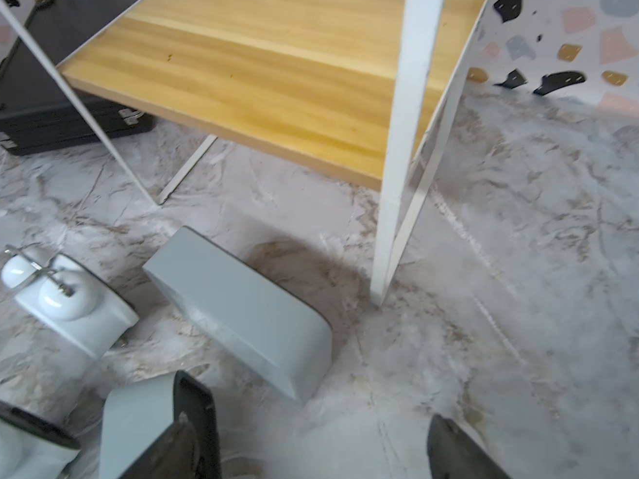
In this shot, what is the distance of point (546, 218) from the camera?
0.34 meters

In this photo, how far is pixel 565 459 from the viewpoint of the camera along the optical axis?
0.786ft

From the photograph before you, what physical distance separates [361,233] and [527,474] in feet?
0.75

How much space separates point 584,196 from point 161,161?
0.50 meters

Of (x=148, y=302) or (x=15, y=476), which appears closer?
(x=15, y=476)

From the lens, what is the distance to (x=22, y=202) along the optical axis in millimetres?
418

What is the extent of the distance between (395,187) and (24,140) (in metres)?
0.53

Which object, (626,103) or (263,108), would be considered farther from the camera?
(626,103)

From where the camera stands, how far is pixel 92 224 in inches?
15.37

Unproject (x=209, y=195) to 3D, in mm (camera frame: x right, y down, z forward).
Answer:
(-136, -50, 399)

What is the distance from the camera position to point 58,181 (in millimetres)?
432

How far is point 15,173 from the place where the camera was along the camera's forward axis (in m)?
0.45

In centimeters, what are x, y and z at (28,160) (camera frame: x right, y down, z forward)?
(-41.3, -10.4, 45.7)

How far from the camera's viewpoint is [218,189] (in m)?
0.40

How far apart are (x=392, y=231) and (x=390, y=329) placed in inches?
5.01

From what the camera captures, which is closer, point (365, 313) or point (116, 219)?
point (365, 313)

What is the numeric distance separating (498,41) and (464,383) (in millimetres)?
411

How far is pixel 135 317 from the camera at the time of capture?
0.29 meters

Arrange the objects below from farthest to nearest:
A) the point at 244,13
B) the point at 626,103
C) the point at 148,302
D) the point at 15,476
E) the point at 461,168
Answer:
the point at 626,103
the point at 461,168
the point at 148,302
the point at 244,13
the point at 15,476

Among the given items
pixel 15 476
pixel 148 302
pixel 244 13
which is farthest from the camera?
pixel 148 302

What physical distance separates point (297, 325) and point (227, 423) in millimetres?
133

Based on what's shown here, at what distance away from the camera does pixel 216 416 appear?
0.27 m

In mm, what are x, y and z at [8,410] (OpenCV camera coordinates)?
(-231, 119, 233)
